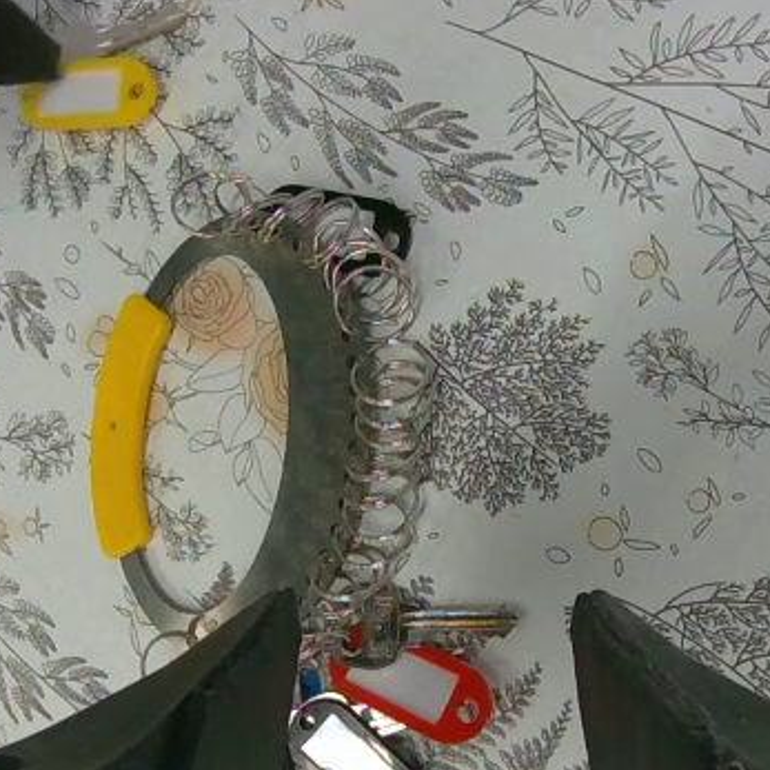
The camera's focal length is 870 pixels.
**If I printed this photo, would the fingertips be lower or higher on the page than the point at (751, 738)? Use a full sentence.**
The fingertips are higher in the photo.

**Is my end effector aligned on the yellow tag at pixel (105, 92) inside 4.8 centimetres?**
no

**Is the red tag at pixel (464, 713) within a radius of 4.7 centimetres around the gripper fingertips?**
no

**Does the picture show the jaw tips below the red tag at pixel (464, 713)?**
No.

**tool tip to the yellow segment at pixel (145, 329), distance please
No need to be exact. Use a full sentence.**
From the fingertips, the distance to the yellow segment at pixel (145, 329) comes to 17 centimetres.

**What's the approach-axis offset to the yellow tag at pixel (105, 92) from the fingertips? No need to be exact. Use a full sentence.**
Moving straight along its axis, the tool tip reaches the level of the yellow tag at pixel (105, 92) after 19 centimetres.

